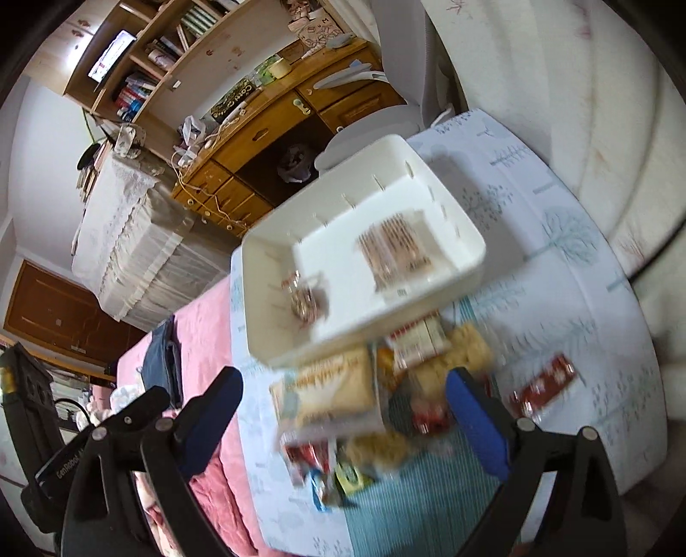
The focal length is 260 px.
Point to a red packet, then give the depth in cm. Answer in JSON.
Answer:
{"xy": [545, 386], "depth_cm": 21.2}

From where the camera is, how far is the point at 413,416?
0.272m

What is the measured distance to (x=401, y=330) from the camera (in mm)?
308

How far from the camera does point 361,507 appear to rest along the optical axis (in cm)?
27.1

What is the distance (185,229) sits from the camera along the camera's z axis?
4.132ft

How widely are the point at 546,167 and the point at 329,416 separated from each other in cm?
46.8

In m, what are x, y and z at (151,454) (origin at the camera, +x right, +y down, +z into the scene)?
(-0.057, 0.047, 0.050)

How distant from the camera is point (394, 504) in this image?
25.3cm

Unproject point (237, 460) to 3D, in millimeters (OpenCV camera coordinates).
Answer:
(-295, 459, 572)

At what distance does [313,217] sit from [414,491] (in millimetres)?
452

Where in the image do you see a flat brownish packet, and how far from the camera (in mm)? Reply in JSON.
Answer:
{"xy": [392, 249], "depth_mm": 328}

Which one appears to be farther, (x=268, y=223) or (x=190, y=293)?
(x=190, y=293)

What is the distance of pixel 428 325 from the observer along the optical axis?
0.952 ft

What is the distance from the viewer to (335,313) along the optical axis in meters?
0.392

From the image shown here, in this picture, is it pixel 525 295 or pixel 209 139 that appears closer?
pixel 525 295

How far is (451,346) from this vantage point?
0.251 metres

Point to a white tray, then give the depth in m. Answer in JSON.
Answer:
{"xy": [257, 274], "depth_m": 0.419}

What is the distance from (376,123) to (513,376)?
3.027 feet

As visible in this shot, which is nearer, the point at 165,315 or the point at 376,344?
the point at 376,344

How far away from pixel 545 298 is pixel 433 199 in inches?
8.51
